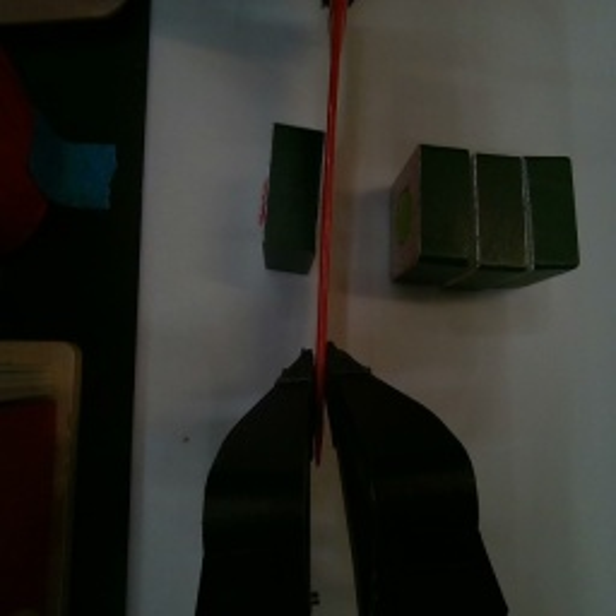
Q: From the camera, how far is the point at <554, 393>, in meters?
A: I'd estimate 0.170 meters.
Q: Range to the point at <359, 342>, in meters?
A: Somewhere near 0.168 meters.
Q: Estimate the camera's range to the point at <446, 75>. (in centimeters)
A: About 18.7 centimeters.
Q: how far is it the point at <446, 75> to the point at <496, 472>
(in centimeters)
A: About 14.6 centimeters, straight-line.
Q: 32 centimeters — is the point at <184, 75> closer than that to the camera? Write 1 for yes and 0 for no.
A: 1
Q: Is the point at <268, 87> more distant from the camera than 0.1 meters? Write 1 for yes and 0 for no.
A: 1
